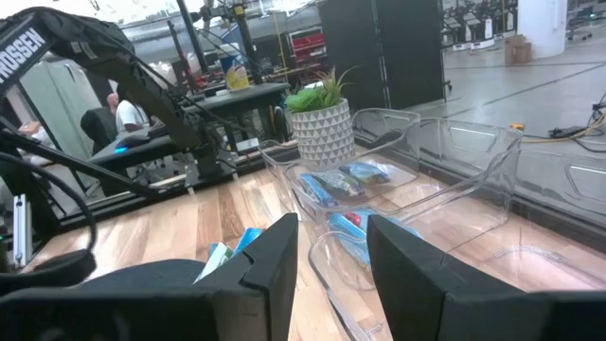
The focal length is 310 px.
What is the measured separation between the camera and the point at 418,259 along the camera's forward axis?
7.2 cm

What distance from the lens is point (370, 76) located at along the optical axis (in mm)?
4869

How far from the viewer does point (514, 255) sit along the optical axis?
0.324 metres

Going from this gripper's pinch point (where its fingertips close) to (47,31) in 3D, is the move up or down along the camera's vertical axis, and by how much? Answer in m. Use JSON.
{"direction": "up", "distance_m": 0.200}

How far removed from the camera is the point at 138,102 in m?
0.582

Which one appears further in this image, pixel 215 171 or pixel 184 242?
pixel 215 171

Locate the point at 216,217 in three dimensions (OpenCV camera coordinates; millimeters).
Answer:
(-162, 86, 576)

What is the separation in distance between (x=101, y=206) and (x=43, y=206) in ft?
0.349

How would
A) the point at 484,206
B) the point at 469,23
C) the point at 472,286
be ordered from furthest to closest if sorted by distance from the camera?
the point at 469,23 → the point at 484,206 → the point at 472,286

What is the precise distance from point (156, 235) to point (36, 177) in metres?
0.300

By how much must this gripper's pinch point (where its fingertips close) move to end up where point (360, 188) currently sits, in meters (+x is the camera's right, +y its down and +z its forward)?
(0.086, 0.010, 0.413)

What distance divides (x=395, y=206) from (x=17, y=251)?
2.236 ft

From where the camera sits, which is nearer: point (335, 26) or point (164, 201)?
point (164, 201)

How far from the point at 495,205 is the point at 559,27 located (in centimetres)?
538.1

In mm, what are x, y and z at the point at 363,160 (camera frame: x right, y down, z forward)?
(123, -22, 633)

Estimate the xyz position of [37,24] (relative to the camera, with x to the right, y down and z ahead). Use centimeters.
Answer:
(-33.3, -18.4, 38.4)

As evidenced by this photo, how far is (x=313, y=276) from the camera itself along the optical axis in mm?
362

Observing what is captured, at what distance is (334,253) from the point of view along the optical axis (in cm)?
39.3

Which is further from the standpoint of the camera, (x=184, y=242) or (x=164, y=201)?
(x=164, y=201)

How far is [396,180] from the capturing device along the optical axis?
540 mm

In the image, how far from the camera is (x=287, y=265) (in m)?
0.079

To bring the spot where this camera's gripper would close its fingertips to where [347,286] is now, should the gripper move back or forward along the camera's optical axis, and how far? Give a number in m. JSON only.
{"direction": "forward", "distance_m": 0.226}

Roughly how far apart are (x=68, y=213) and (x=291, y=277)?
0.818m

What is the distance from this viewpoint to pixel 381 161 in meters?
0.615

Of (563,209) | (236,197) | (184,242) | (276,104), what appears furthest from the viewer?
(276,104)

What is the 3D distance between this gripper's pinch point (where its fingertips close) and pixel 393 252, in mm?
31

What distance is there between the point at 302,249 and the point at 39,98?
13.801ft
